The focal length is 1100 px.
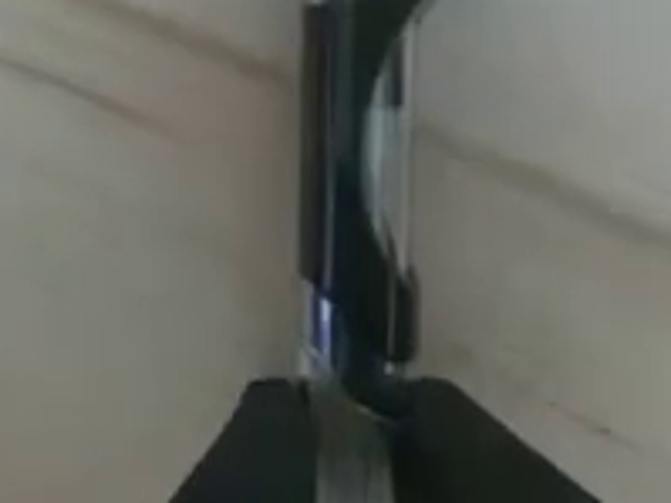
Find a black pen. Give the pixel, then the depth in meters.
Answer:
(365, 126), 0.101 meters

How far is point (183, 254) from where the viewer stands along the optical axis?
10.8 cm

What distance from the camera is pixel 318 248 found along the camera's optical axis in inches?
4.03

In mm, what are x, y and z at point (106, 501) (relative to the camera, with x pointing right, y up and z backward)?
(-24, -26, -112)

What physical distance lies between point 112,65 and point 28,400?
0.113 feet

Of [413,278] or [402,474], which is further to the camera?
[413,278]

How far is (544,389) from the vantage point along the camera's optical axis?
0.383 ft

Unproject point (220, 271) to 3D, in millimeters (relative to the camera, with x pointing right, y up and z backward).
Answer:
(-12, -2, -109)

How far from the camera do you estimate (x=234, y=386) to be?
11.2 cm

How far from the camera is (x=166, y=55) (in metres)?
0.105

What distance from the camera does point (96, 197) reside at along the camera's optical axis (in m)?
0.106

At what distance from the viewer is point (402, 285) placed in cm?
10.6

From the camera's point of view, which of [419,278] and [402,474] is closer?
[402,474]

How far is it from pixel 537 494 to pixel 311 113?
0.041 metres

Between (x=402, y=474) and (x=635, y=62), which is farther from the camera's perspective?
(x=635, y=62)

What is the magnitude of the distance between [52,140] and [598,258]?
0.056 meters

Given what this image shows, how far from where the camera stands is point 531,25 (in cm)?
11.0

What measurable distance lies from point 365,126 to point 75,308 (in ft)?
0.111
